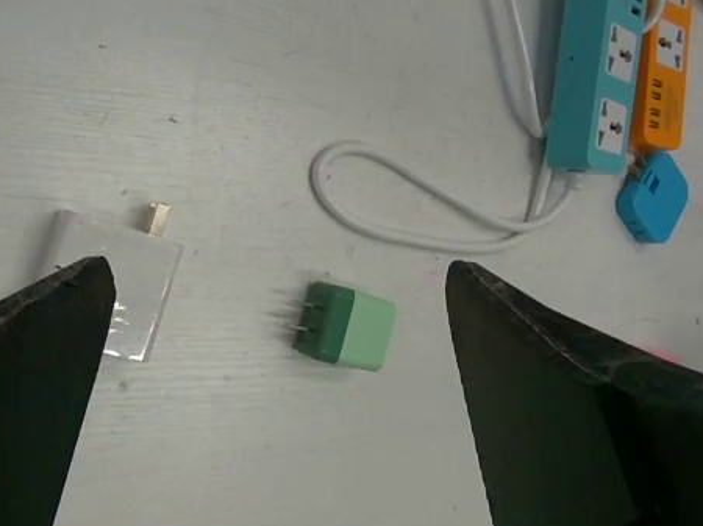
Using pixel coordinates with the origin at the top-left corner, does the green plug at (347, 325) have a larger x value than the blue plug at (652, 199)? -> no
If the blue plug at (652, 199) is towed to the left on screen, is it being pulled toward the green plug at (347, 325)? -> yes
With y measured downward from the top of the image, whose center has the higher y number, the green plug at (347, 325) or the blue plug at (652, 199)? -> the green plug
